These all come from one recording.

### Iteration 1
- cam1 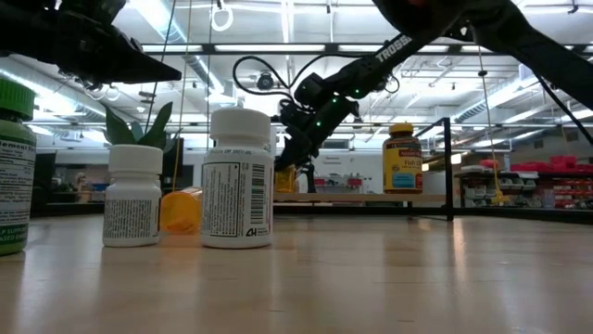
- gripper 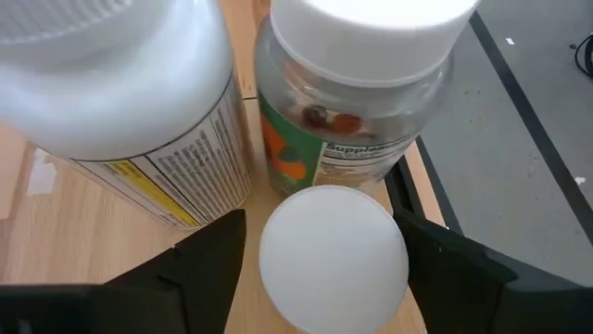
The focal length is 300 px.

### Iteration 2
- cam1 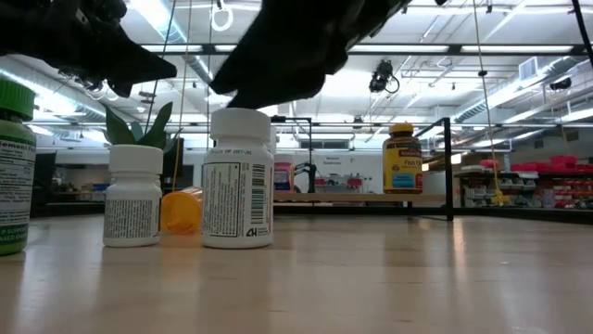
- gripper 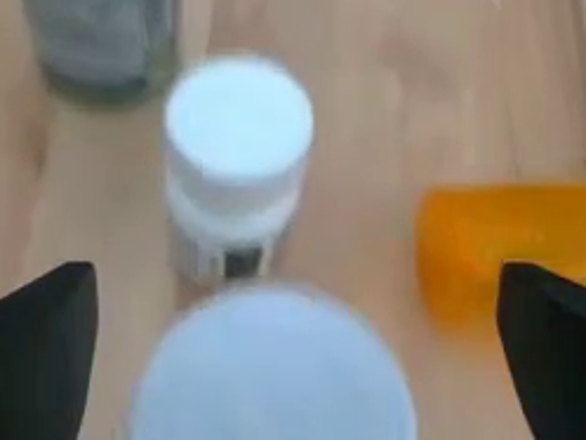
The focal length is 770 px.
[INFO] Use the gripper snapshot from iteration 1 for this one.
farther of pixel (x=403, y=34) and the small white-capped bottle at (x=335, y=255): The small white-capped bottle at (x=335, y=255).
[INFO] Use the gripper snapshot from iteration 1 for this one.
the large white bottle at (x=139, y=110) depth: 3 inches.
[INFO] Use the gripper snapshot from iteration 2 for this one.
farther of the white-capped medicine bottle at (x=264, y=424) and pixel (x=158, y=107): Pixel (x=158, y=107).
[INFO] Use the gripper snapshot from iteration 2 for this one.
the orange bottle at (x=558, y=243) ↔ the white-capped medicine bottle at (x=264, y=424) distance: 5 inches.
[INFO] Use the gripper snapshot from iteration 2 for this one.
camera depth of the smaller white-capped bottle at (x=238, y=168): 7 inches.
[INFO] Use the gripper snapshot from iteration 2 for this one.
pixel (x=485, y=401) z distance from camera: 9 inches.
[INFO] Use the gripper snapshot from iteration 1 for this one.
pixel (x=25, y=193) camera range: 6 inches.
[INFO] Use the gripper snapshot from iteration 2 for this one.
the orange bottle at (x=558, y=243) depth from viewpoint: 8 inches.
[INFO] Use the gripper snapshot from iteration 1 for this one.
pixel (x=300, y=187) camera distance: 5 inches.
